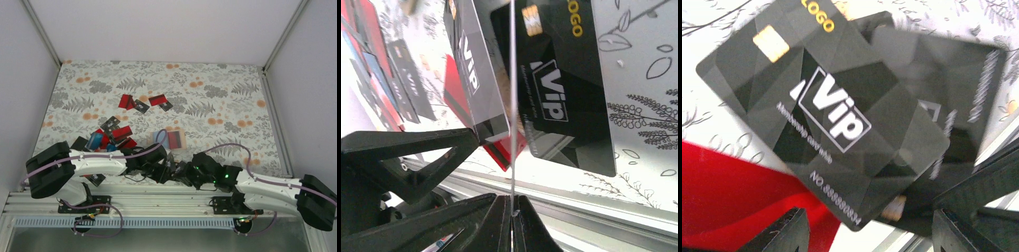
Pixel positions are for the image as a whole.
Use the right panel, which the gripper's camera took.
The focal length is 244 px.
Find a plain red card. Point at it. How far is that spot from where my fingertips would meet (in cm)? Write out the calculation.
Where the fingertips would meet: at (871, 221), depth ~ 9.5 cm
Plain red card: at (689, 185), depth ~ 8.7 cm
Forward = object depth - fingertip depth = 8.7 - 9.5 = -0.8 cm
Right of the fingertips ~ -6.6 cm
Down from the fingertips ~ -1.6 cm
Total distance = sqrt(forward**2 + right**2 + down**2) = sqrt((-0.8)**2 + (-6.6)**2 + (-1.6)**2) = 6.8 cm
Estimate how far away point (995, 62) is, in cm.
9.3
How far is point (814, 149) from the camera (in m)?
0.086
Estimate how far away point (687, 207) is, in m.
0.087
